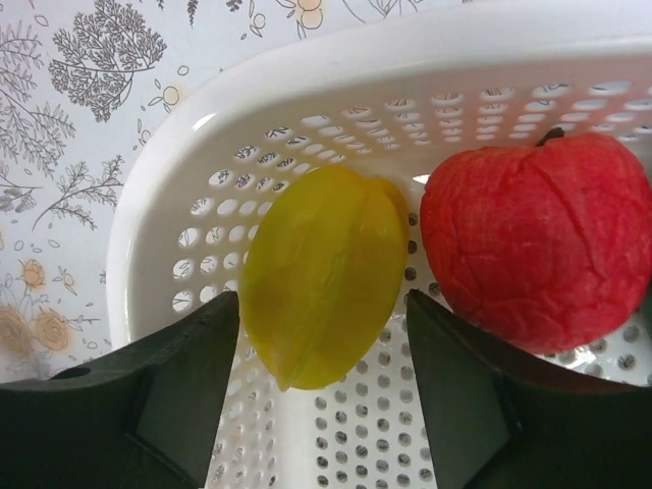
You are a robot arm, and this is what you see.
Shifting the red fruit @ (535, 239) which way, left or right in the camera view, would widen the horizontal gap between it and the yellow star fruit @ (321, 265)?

right

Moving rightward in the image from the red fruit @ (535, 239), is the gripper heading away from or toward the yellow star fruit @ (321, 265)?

away from

